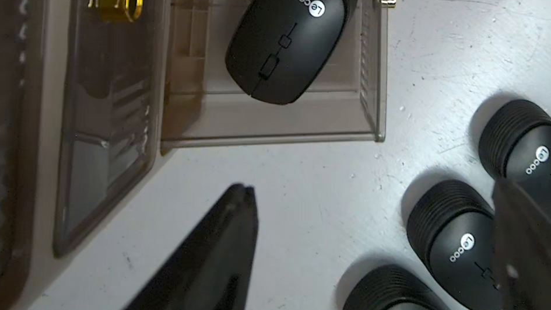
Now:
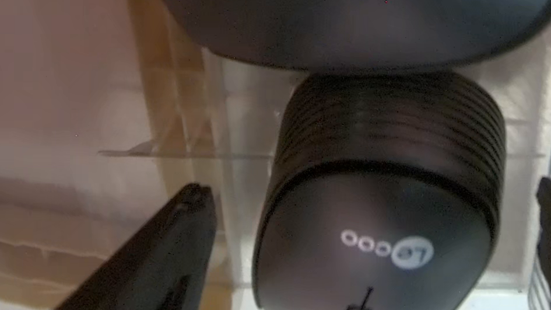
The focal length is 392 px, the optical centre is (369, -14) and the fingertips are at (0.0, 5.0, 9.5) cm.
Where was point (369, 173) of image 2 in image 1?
out of view
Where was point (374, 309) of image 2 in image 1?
[293, 36]
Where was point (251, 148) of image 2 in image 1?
[227, 0]
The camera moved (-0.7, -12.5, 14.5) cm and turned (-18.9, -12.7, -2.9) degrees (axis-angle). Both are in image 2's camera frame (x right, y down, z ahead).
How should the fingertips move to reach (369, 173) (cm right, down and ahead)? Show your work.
In image 1: out of view, so can't triangulate
Estimated depth ≈ 8.7 cm
Right of the camera ≈ 0.0 cm
Down from the camera ≈ 3.9 cm
Offset = (right, down, depth) - fingertips = (0.0, 3.9, 8.7) - (0.0, 5.0, 9.5) = (0.0, -1.1, -0.8) cm
Is that point where the fingertips would close? maybe
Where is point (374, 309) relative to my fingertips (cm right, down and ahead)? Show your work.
In image 1: (293, 36)
Lens distortion: small
Without the rotation = (293, 36) rotated by (18.9, 12.7, 2.9) degrees = (382, -97)
Parallax in y = -97 - 309 = -406 px
Pixels from centre = -97 - (-14) = -83 px
Depth = (focal length · move down - pixels from centre · move ahead) / parallax = (392 · (-12.5) - (-83) · 14.5) / (-406) = (-4900 - (-1203.5)) / (-406) = -3696.5 / (-406) = 9.1 cm
Right of the camera ≈ 0.1 cm
Down from the camera ≈ 7.0 cm
Offset = (right, down, depth) - fingertips = (0.1, 7.0, 9.1) - (0.0, 5.0, 9.5) = (0.1, 2.0, -0.4) cm
Is that point where the fingertips would close? maybe
